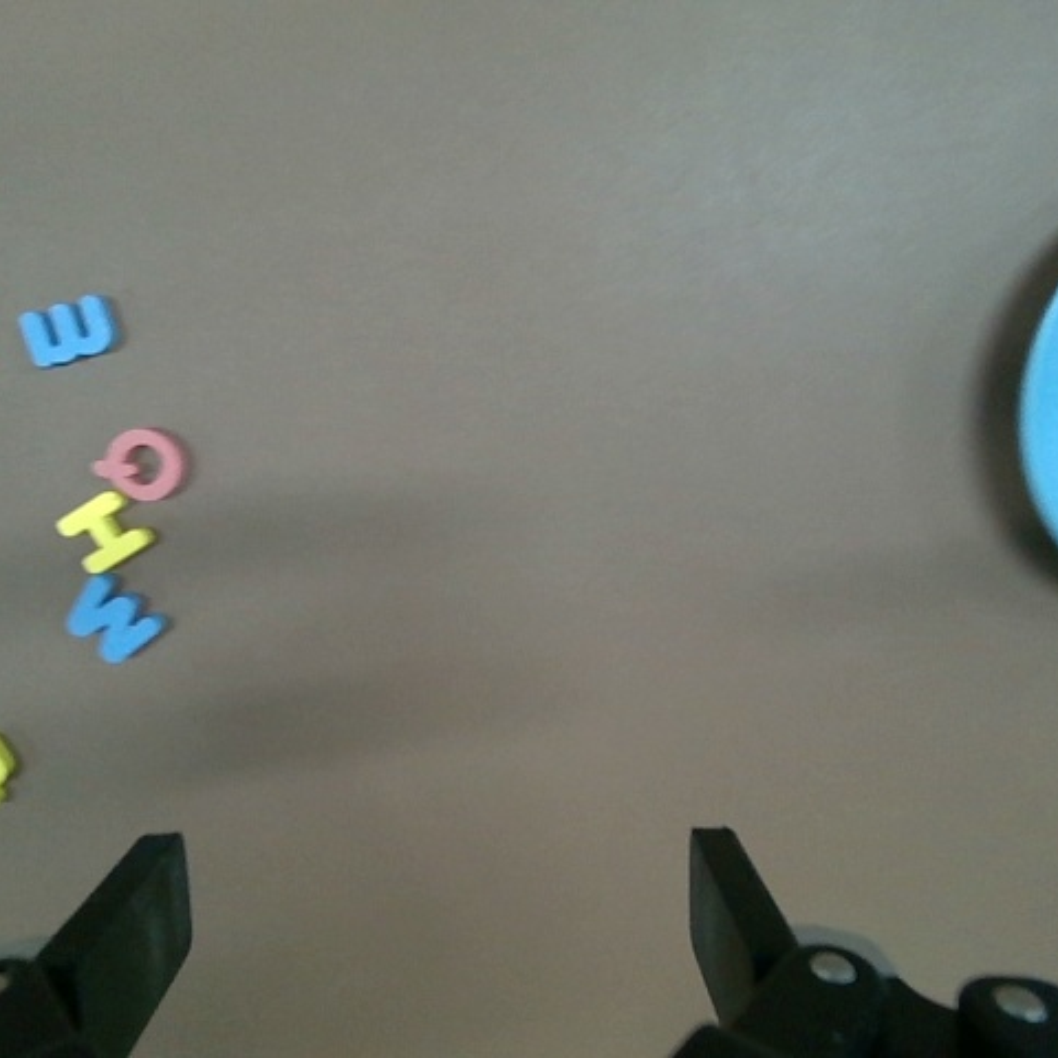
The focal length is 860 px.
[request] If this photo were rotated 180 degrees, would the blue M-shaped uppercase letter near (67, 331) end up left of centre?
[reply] no
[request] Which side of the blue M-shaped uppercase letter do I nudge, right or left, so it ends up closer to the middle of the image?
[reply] left
